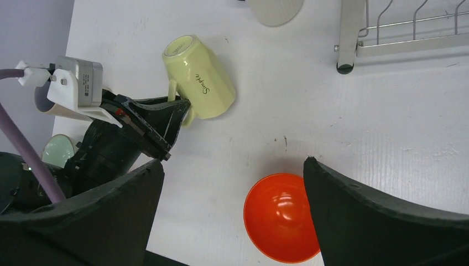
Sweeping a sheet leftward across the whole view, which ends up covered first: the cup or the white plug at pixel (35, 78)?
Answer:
the cup
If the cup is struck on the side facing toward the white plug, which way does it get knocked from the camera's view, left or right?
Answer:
right
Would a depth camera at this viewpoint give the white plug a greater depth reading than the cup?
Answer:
no
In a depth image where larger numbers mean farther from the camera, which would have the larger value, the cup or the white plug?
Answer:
the cup
